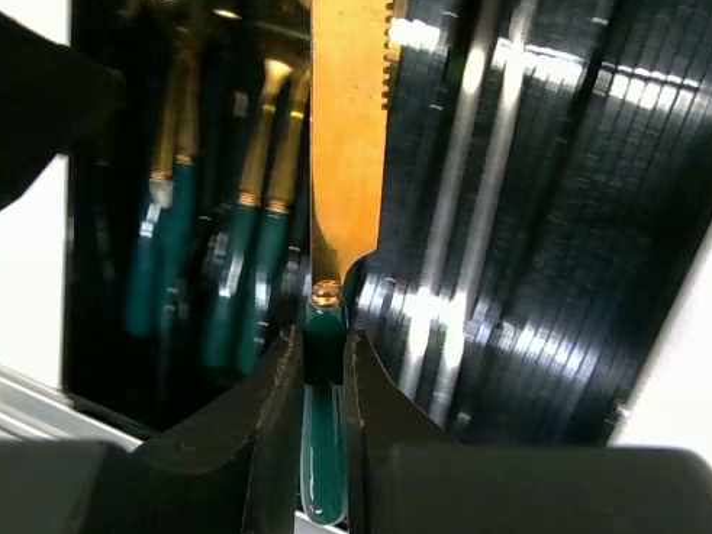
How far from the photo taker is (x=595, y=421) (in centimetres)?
22.7

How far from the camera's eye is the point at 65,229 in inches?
8.94

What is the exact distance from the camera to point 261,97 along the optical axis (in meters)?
0.228

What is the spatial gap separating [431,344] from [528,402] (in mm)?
46

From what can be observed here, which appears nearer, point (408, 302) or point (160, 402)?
point (408, 302)

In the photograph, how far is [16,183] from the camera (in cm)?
16.8

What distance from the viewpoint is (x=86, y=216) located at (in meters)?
0.235

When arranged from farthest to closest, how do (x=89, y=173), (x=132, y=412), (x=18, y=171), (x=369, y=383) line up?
(x=132, y=412), (x=89, y=173), (x=18, y=171), (x=369, y=383)

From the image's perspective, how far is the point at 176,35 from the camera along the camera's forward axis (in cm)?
22.1

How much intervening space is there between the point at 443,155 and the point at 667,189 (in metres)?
0.078

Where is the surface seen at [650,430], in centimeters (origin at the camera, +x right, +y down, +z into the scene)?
(11.8, 6.5, 22.8)

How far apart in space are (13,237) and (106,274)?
0.089m

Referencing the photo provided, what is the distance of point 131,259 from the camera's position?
0.257 meters

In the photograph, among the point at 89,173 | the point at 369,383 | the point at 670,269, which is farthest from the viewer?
the point at 89,173

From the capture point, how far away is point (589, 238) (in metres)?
0.207

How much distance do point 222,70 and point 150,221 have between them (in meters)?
0.073

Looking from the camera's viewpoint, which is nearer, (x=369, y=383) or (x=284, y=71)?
(x=369, y=383)

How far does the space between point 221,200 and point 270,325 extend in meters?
0.059

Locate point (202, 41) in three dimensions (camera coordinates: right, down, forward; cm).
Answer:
(-6.0, -8.8, 22.2)

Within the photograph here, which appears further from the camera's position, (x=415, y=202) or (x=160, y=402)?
(x=160, y=402)

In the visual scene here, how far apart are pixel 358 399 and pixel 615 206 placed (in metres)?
0.147

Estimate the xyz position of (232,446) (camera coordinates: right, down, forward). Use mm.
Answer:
(-16, 23, 74)

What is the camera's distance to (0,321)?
0.325 metres
